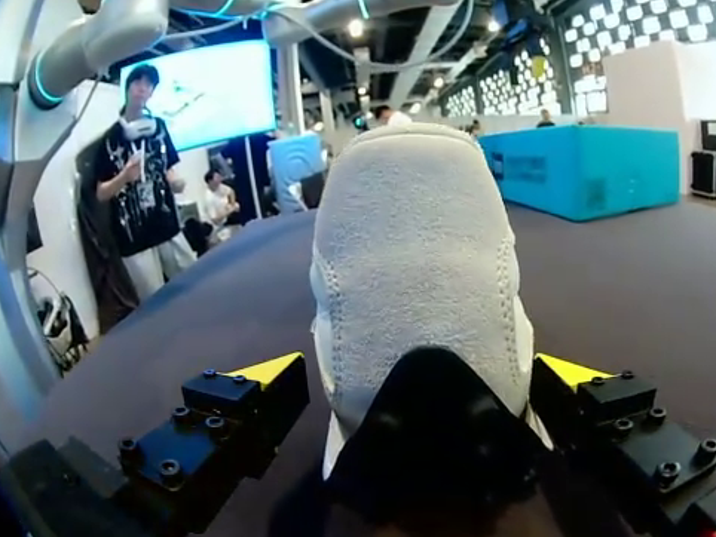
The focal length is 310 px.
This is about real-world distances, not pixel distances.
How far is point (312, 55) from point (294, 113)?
97.20 inches

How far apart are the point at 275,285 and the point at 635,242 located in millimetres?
422

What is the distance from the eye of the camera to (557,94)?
4840 mm

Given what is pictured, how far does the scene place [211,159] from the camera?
11.947 ft

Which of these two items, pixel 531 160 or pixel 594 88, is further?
pixel 594 88

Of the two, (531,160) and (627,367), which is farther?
(531,160)

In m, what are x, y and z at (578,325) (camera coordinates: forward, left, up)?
(0.165, -0.141, -0.041)

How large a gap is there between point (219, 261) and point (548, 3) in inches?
297.85

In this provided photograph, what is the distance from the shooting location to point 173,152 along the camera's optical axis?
4.620 feet

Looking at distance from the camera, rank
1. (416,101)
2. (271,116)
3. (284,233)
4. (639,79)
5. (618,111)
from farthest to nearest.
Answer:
(416,101) → (618,111) → (639,79) → (271,116) → (284,233)

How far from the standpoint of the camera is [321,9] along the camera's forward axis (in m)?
0.512

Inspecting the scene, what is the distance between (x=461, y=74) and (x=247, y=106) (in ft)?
21.822

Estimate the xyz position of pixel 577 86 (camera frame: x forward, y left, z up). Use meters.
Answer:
(4.279, -4.191, 3.640)

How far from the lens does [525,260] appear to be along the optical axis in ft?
0.928

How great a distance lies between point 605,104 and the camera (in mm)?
3762

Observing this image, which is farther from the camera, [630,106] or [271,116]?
[630,106]

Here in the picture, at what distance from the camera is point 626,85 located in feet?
10.168

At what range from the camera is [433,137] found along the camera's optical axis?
2.42 inches

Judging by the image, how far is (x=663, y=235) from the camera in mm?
243

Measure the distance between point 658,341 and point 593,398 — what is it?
0.458ft

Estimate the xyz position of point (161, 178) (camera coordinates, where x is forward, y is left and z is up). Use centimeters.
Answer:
(134.3, 104.6, 42.6)

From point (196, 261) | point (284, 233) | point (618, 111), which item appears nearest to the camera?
point (196, 261)

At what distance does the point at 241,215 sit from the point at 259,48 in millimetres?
2485
